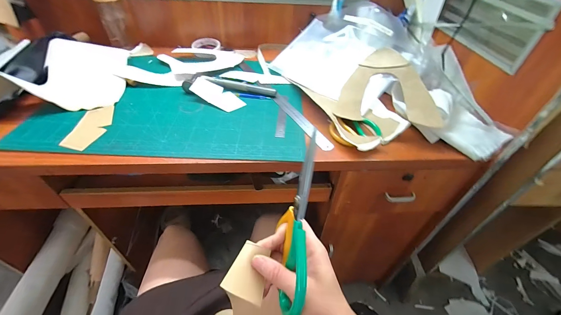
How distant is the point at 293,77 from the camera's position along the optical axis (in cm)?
70.4

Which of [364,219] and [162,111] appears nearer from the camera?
[162,111]

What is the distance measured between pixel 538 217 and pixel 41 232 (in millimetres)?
1519

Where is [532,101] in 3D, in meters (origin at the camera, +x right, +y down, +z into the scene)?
(0.439, -0.098, 0.432)

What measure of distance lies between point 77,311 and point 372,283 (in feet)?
3.40

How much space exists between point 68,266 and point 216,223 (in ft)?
1.76

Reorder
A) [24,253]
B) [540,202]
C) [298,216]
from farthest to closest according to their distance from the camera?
[24,253], [540,202], [298,216]

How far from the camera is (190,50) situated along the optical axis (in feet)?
2.45

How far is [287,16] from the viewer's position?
0.81 m

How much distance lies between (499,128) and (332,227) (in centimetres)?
42.2

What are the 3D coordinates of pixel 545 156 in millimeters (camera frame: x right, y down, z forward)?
(546, -1, 511)

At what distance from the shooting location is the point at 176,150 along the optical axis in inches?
19.25

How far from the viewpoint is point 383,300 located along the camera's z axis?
0.96 metres

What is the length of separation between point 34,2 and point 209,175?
745 millimetres

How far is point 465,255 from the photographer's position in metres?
1.03

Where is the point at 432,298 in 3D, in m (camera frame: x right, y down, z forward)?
(0.580, 0.539, 0.946)

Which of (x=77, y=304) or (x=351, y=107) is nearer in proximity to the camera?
(x=351, y=107)

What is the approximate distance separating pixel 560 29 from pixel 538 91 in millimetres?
94

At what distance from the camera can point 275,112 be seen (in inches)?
23.36

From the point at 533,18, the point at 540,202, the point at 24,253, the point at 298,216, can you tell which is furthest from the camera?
the point at 24,253

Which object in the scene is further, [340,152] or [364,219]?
[364,219]

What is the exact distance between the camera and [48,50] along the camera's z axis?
0.64 m

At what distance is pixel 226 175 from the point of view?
570mm
